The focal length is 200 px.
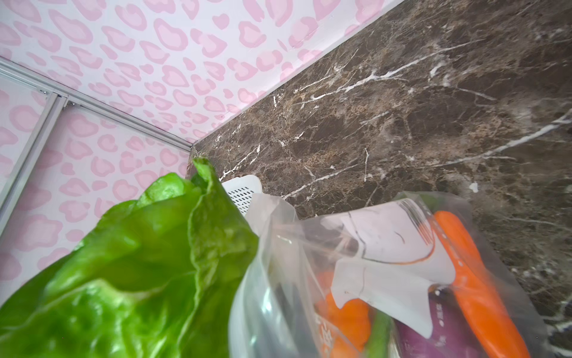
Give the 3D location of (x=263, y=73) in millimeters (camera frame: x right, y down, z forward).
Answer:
(-58, -278, 561)

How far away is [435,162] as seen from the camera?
27.1 cm

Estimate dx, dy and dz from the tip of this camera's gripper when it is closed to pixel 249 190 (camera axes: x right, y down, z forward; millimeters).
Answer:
(-64, -31, 285)

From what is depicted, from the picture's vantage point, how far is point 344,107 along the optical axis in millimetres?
391

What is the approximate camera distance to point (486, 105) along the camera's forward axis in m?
0.25

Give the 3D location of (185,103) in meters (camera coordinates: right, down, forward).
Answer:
(-0.331, -0.238, 0.671)

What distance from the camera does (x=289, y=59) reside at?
1.716 ft

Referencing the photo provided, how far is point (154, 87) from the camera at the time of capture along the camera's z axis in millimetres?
614

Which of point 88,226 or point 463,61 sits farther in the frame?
point 88,226

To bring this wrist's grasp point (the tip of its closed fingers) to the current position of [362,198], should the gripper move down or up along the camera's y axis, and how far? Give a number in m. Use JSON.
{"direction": "up", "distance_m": 0.023}

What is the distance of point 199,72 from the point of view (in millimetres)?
565

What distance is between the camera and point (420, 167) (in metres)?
0.28

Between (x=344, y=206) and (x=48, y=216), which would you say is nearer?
(x=344, y=206)

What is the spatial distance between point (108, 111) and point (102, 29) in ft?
0.97

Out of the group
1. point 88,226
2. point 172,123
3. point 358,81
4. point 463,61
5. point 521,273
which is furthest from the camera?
point 172,123

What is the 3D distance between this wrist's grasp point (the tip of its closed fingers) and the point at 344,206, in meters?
0.26

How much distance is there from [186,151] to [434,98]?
0.88 m

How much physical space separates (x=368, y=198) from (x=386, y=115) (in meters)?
0.13

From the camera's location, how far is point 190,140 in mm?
856

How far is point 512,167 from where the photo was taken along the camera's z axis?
8.74 inches

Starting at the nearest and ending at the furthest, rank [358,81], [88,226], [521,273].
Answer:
[521,273]
[358,81]
[88,226]

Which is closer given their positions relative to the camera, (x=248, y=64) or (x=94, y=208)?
(x=248, y=64)

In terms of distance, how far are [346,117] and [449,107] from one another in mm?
153

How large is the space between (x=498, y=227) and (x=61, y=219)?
93.9 centimetres

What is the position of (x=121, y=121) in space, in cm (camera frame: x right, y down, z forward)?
(-57.6, -19.2, 71.0)

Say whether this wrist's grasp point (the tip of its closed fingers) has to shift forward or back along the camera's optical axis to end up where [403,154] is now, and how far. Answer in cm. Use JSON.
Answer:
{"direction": "forward", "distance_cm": 20.5}

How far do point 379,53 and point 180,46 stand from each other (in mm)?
464
